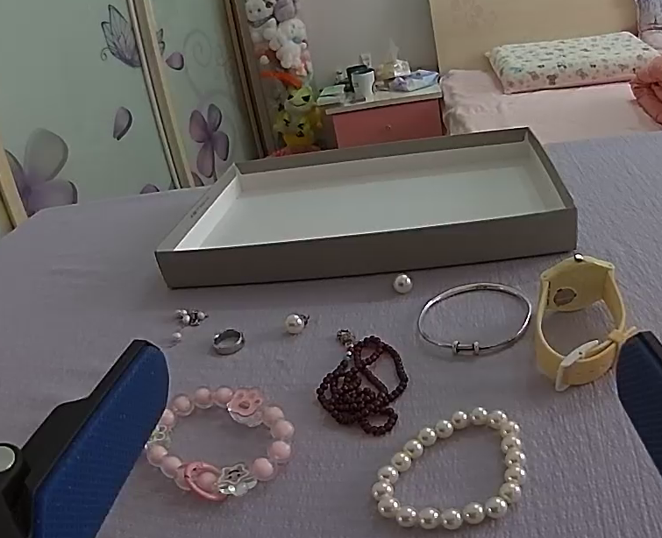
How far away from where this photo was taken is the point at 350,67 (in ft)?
7.379

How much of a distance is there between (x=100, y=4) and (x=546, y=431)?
155.5cm

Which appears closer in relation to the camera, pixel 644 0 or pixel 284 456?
pixel 284 456

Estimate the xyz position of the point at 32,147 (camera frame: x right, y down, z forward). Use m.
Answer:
(-0.684, -0.244, 1.067)

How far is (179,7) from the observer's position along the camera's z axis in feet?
5.781

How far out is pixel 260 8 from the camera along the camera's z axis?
6.724 feet

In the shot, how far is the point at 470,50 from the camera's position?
2137mm

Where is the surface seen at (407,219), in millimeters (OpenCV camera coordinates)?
(66, -43, 465)

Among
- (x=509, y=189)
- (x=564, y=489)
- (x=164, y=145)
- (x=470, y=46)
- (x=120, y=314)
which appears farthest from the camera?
(x=470, y=46)

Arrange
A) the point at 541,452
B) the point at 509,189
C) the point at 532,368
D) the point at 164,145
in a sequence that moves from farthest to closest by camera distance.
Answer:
the point at 164,145 > the point at 509,189 > the point at 532,368 > the point at 541,452

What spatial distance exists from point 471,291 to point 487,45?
6.866 ft

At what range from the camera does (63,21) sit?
1.154m

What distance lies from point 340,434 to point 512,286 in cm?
15.7

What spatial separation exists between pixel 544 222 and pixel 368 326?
0.141m

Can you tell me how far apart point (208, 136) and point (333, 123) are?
0.516 m

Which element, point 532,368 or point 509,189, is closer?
point 532,368

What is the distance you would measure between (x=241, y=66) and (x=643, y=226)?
2.281 metres

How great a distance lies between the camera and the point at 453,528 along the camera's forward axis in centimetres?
20.2

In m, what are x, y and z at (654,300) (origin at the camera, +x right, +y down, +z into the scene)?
(0.198, 0.026, 0.292)

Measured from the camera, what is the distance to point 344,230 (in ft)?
1.547

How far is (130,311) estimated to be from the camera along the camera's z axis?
41.9 centimetres

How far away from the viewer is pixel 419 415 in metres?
0.268

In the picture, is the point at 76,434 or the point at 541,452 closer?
the point at 76,434
